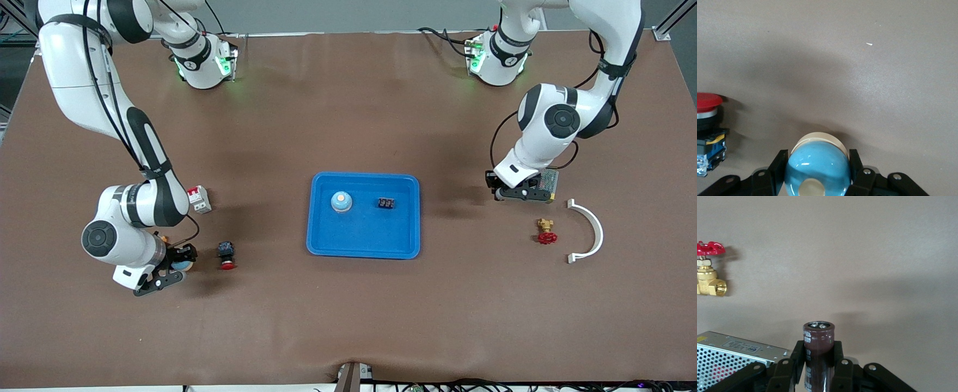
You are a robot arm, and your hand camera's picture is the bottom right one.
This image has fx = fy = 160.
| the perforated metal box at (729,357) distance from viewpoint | 211 mm |
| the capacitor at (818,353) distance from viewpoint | 139 mm |
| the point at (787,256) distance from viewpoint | 228 mm |
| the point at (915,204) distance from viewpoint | 213 mm |
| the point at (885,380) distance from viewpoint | 96 mm |
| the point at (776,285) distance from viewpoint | 234 mm |
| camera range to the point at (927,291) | 226 mm |
